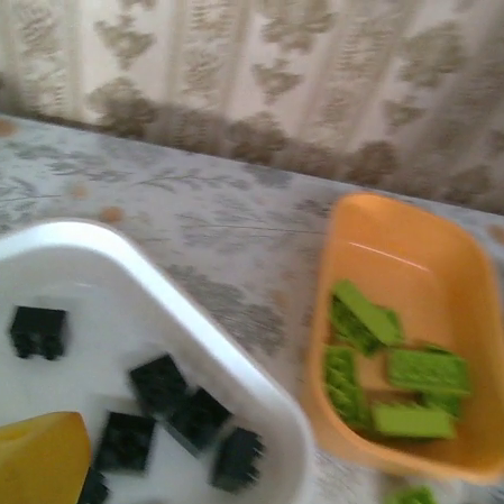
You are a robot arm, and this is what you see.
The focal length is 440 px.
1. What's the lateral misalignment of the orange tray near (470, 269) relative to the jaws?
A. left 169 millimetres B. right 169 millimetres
B.
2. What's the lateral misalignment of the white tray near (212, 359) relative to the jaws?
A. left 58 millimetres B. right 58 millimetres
A.
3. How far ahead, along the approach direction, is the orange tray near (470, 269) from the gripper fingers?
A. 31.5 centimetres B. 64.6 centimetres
A.
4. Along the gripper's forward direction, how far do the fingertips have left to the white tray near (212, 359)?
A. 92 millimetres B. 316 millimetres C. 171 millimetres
C.
